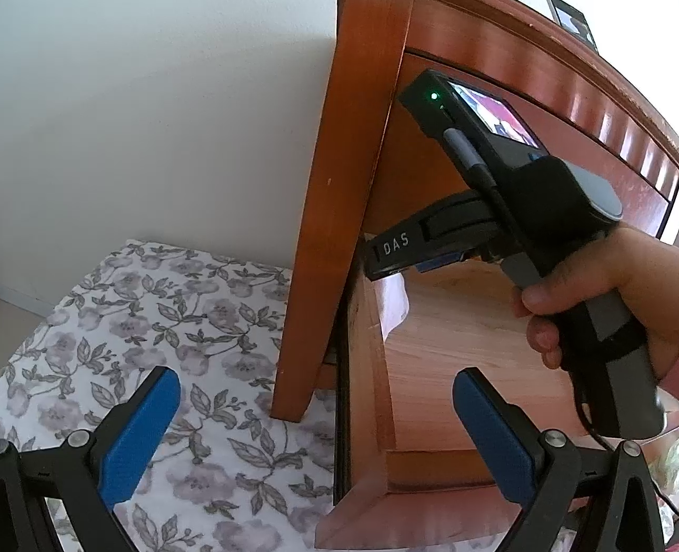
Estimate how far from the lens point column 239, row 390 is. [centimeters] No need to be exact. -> 41 cm.
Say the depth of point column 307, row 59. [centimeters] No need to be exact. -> 49 cm.
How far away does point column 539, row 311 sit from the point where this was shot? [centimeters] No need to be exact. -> 12 cm.
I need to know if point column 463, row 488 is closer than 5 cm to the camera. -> No.
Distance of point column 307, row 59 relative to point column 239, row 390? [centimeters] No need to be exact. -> 56 cm.
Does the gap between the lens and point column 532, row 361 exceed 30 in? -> No.
